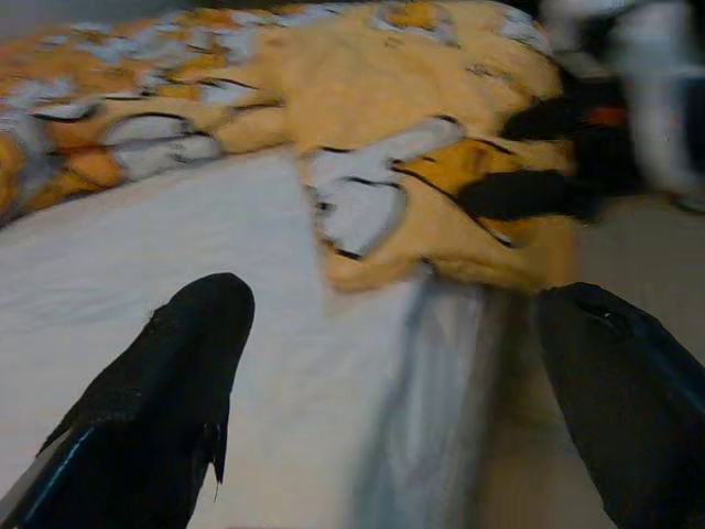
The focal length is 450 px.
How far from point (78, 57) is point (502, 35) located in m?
0.826

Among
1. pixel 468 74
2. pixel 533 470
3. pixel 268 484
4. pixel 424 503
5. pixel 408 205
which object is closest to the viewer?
pixel 268 484

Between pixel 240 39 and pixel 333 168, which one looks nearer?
pixel 333 168

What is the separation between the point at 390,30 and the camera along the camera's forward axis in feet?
2.530

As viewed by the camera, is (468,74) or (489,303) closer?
(489,303)

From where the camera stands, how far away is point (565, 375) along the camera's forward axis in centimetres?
8.7

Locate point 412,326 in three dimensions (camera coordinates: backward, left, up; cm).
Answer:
(-35.2, -4.4, -4.7)

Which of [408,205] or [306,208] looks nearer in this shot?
[408,205]

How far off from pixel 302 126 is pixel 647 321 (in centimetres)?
47.5

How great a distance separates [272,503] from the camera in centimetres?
26.7

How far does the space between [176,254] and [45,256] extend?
151 millimetres

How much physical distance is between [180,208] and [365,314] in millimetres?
265

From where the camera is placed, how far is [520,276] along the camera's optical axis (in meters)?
0.428

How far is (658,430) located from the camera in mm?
63

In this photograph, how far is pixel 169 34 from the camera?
94.0 cm

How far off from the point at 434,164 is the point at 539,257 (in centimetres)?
14.3

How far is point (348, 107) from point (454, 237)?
8.84 inches

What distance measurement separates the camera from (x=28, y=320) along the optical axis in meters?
0.403

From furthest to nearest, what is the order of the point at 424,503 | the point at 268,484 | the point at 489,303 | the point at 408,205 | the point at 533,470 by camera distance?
the point at 533,470 → the point at 489,303 → the point at 408,205 → the point at 424,503 → the point at 268,484

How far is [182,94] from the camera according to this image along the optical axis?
542mm

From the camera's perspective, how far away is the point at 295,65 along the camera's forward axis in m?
0.548

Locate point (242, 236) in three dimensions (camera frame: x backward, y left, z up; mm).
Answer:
(-443, 112, 29)

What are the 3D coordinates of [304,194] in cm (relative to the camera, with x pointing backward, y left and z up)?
(-47.1, 5.4, 7.5)
